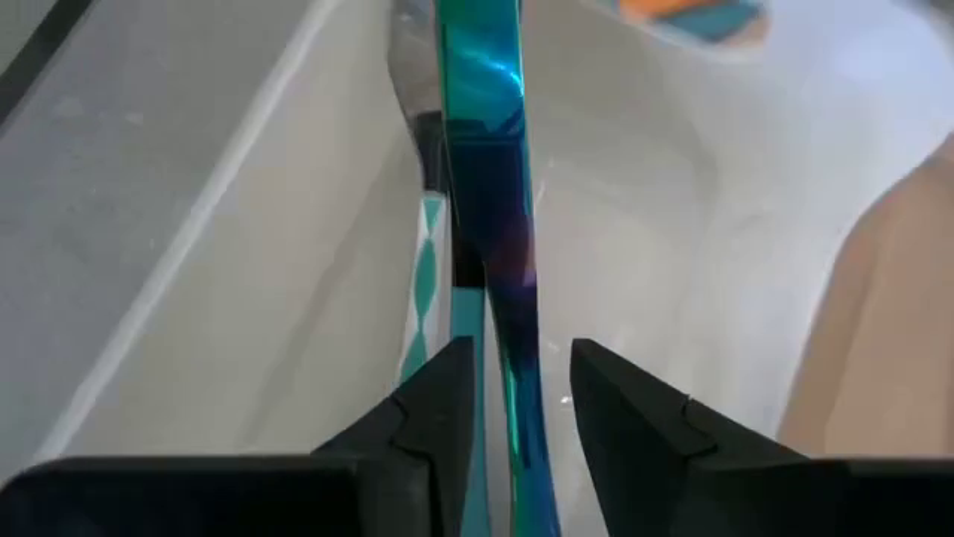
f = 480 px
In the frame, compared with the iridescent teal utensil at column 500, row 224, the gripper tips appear lower.
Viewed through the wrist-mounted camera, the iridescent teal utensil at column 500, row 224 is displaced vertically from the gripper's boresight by 1.0in up.
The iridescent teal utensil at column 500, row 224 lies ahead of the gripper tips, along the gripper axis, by 0.7in.
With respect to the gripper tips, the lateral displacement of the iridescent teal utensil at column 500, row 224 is 0.2in to the left.
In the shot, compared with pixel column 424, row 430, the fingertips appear higher.
